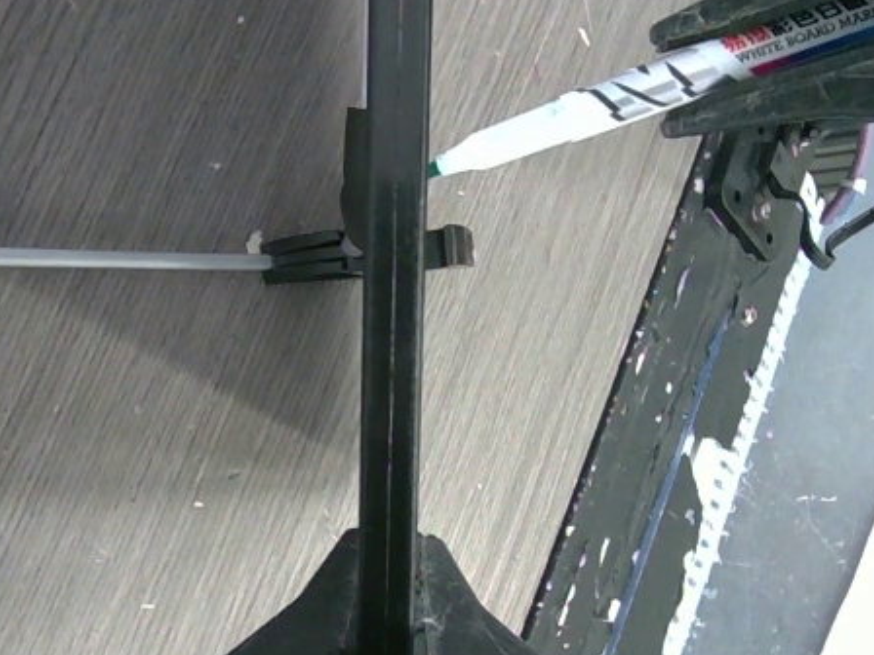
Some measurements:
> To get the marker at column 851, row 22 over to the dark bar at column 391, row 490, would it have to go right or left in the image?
left
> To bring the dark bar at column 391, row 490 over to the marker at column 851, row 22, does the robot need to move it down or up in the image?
up
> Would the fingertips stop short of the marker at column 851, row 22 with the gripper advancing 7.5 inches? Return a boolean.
false
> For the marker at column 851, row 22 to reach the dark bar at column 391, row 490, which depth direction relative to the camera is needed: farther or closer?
closer
